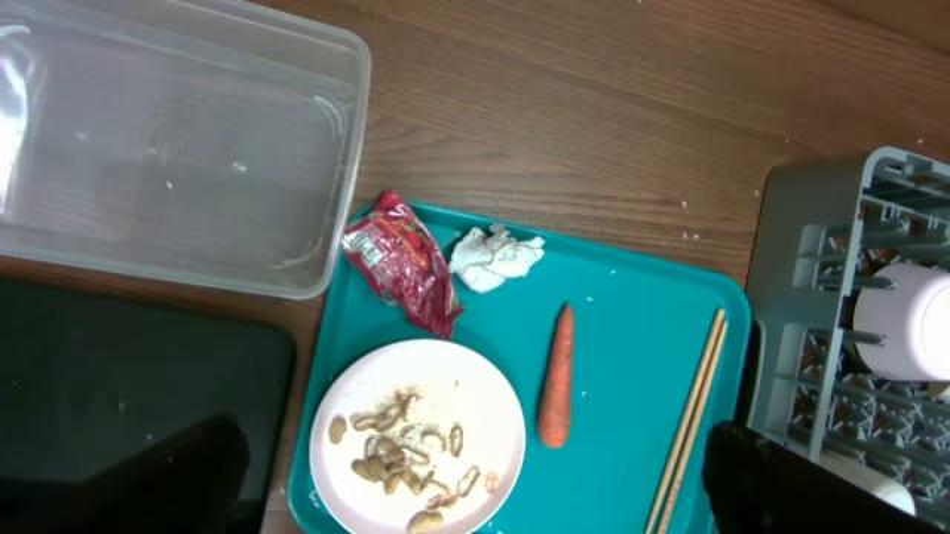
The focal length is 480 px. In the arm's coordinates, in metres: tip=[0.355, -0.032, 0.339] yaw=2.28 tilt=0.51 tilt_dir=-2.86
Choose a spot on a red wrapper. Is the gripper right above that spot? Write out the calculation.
Red wrapper: at (391, 249)
Where the gripper would land: (388, 307)
Error right in the picture: about 0.001 m
Error up in the picture: about 0.050 m
Picture right, in the arm's axes = (cos(yaw), sin(yaw)) = (cos(2.28), sin(2.28)) = (-0.651, 0.759)
Picture up, in the arm's axes = (-sin(yaw), cos(yaw)) = (-0.759, -0.651)
Move = error right * picture right + error up * picture up = 0.001 * (-0.651, 0.759) + 0.050 * (-0.759, -0.651) = (-0.039, -0.032) m
New position = tip + move = (0.355, -0.032) + (-0.039, -0.032) = (0.316, -0.064) m
Distance to move = sqrt((-0.039)^2 + (-0.032)^2) = 0.050 m
Lined up (within 0.02 m)? 0.050 >= 0.02, so no
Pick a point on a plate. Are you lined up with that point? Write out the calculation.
Plate: at (431, 368)
Where the gripper would land: (388, 307)
Error right in the picture: about 0.038 m
Error up in the picture: about -0.054 m
Picture right, in the arm's axes = (cos(yaw), sin(yaw)) = (cos(2.28), sin(2.28)) = (-0.651, 0.759)
Picture up, in the arm's axes = (-sin(yaw), cos(yaw)) = (-0.759, -0.651)
Move = error right * picture right + error up * picture up = 0.038 * (-0.651, 0.759) + (-0.054) * (-0.759, -0.651) = (0.016, 0.064) m
New position = tip + move = (0.355, -0.032) + (0.016, 0.064) = (0.371, 0.032) m
Distance to move = sqrt(0.016^2 + 0.064^2) = 0.066 m
Lined up (within 0.02 m)? 0.066 >= 0.02, so no
